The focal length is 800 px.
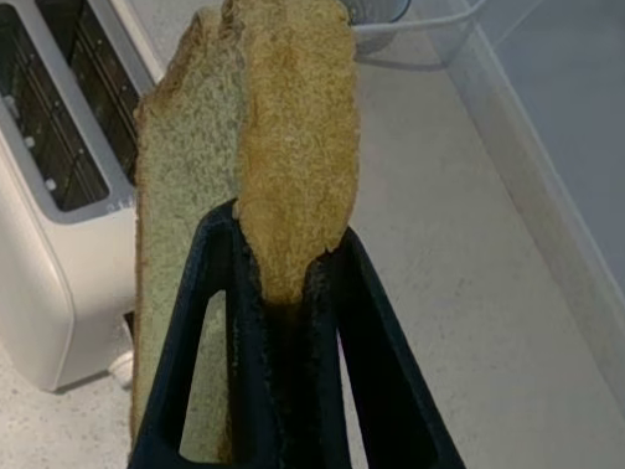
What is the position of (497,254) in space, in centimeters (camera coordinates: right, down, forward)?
(16.1, 1.9, 73.9)

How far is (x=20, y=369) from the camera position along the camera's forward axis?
0.486 m

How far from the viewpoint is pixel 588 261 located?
729mm

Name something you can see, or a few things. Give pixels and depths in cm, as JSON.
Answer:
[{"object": "bread", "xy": [254, 155], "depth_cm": 10.4}]

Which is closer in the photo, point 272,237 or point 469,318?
point 272,237

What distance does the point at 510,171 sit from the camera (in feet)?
2.533

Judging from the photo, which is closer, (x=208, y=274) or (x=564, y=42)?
(x=208, y=274)

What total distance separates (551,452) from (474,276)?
158mm

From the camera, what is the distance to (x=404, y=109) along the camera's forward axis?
76.5cm

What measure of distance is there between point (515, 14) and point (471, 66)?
0.204 feet

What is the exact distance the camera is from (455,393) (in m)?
0.659

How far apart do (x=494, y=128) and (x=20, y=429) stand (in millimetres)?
507

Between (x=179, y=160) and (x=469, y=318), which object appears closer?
(x=179, y=160)

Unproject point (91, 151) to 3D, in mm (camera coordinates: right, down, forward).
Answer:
(-122, -45, 424)

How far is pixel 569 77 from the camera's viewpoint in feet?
2.348

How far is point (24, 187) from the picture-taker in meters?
0.396

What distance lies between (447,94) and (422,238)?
6.50 inches

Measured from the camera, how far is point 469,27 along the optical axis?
785 mm
